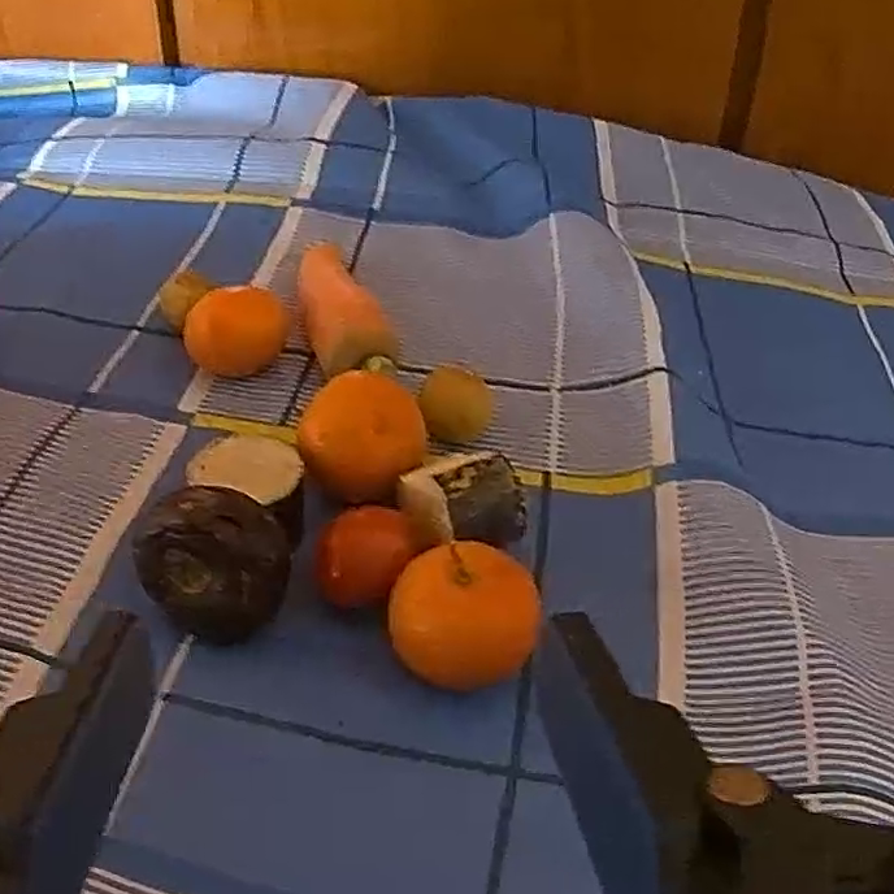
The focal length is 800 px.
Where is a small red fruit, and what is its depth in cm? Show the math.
Pixel: (363, 555)
Edge pixels: (328, 600), (397, 507)
Apparent size = sqrt((397 - 328)^2 + (600 - 507)^2) = 116 px
Actual size ≈ 3.2 cm
Depth = focal length * actual size / apparent size = 800 * 3.2 / 116 = 22.1 cm
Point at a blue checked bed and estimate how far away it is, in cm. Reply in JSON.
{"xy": [815, 338], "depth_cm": 31.8}
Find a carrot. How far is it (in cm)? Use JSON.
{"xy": [343, 312], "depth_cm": 29.1}
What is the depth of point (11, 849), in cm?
6.6
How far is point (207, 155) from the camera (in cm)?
42.1
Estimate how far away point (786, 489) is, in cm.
25.5
